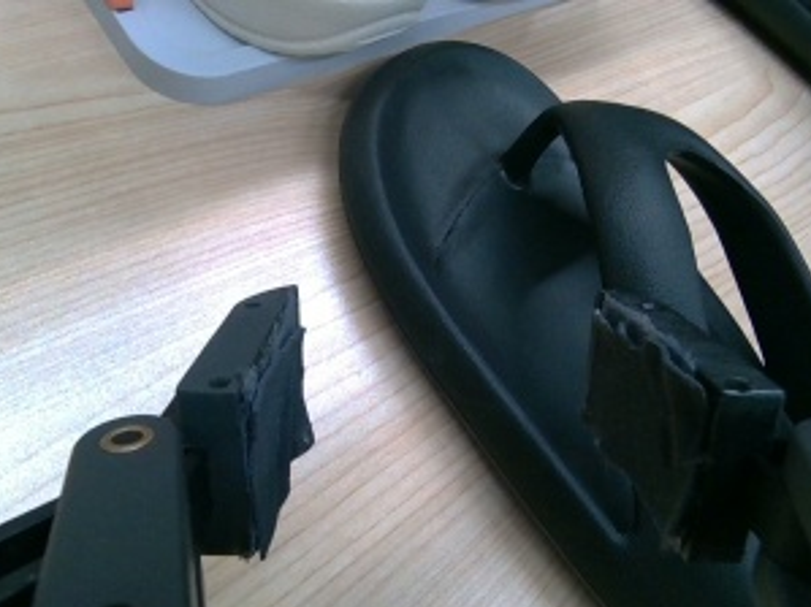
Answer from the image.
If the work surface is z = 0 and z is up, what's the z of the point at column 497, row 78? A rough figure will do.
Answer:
Measured up from the work surface, the point at column 497, row 78 is at 2 cm.
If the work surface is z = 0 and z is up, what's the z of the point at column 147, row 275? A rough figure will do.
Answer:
Relative to the work surface, the height of the point at column 147, row 275 is 0 cm.
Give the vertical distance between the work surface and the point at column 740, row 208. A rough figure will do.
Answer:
The point at column 740, row 208 is 5 cm above the work surface.
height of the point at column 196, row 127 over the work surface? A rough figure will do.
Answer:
The point at column 196, row 127 is 0 cm above the work surface.
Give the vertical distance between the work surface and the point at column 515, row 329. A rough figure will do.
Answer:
Relative to the work surface, the height of the point at column 515, row 329 is 2 cm.
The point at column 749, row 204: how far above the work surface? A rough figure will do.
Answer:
Relative to the work surface, the height of the point at column 749, row 204 is 6 cm.
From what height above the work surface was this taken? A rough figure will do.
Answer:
The camera is 16 cm above the work surface.
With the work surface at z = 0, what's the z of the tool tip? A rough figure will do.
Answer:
The fingertips are 7 cm off the work surface.
